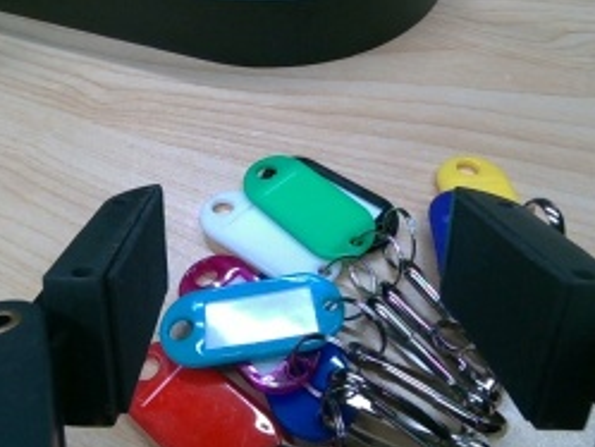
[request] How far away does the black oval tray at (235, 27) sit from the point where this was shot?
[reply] Close to 19.3 centimetres.
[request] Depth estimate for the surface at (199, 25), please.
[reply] About 19.7 centimetres from the camera.
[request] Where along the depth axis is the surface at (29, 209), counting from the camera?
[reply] That's 16.8 centimetres.
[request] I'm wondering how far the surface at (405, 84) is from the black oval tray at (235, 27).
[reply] About 6.8 centimetres, straight-line.
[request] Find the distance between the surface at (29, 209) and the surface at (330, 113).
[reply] Estimated: 11.0 centimetres.
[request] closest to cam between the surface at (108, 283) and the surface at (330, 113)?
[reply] The surface at (108, 283) is closer to the camera.
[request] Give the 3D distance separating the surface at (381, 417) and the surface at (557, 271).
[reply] About 6.2 centimetres, straight-line.
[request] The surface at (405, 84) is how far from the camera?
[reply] Somewhere near 19.7 centimetres.
